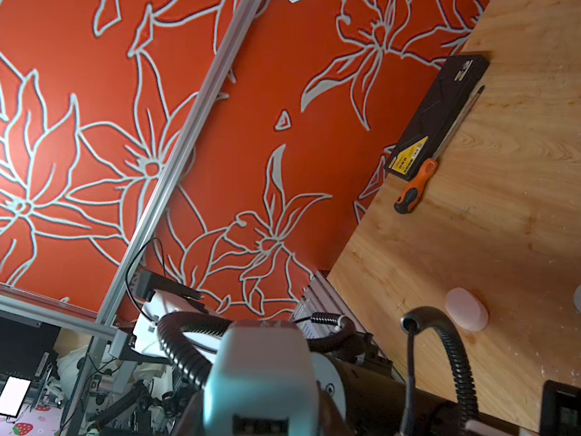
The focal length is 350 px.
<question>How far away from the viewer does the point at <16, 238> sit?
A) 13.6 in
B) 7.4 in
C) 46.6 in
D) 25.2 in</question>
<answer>D) 25.2 in</answer>
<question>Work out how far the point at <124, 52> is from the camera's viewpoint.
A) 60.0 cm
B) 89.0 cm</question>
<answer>A) 60.0 cm</answer>
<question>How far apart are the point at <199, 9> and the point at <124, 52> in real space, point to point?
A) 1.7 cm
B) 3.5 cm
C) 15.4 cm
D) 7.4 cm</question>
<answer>C) 15.4 cm</answer>
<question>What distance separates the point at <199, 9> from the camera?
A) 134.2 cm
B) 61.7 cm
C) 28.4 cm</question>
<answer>B) 61.7 cm</answer>
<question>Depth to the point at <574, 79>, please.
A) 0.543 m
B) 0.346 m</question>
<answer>A) 0.543 m</answer>
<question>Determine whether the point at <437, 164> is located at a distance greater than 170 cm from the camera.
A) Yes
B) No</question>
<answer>B) No</answer>
